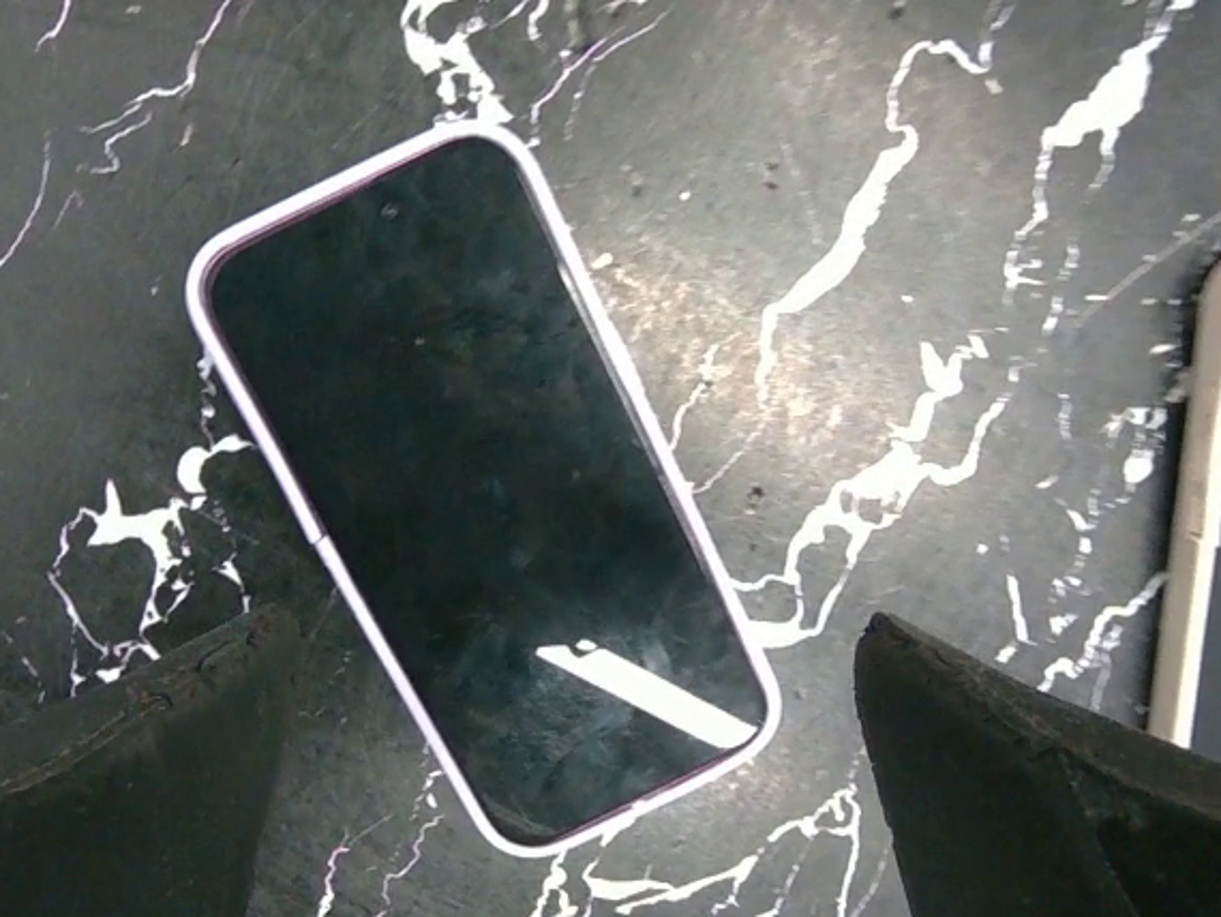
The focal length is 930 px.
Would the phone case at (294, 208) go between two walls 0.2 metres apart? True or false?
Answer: True
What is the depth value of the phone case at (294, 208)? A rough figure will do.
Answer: It's 18 centimetres away.
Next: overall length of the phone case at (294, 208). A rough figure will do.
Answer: Best guess, 15 centimetres.
